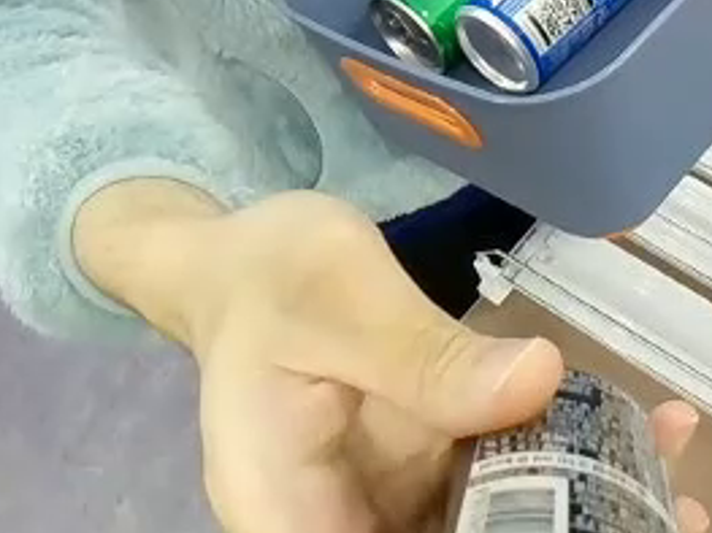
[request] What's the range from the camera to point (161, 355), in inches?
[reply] 74.4 inches
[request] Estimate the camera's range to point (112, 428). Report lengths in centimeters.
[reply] 184.5 centimeters
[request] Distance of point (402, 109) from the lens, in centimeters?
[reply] 44.9 centimeters
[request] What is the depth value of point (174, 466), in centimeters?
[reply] 176.0 centimeters
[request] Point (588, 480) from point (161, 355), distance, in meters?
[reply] 1.810 meters
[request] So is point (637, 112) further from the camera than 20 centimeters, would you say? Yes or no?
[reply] yes
